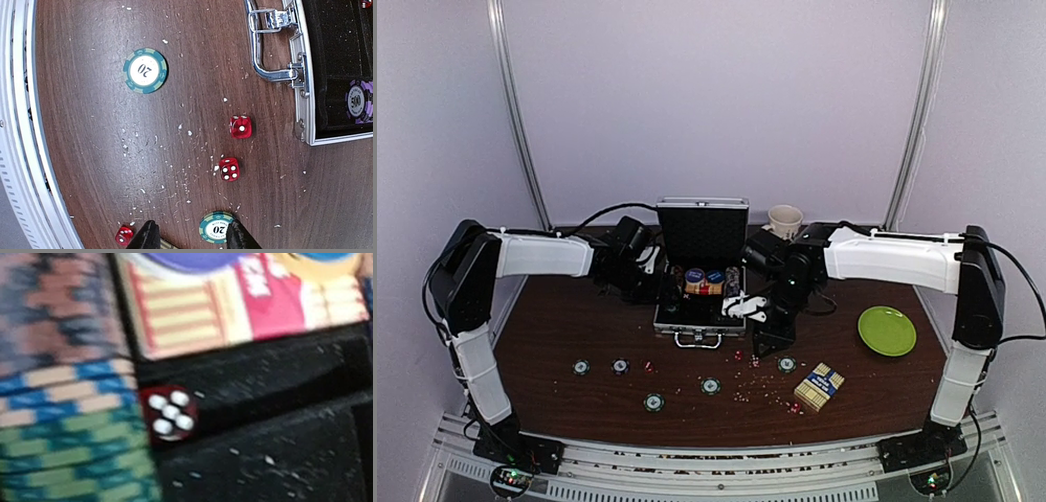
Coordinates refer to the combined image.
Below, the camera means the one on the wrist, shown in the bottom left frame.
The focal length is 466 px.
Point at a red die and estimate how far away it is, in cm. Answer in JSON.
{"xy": [170, 412], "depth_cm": 13.1}
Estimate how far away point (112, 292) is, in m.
0.110
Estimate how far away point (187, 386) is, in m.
0.148
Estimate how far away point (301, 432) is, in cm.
16.7
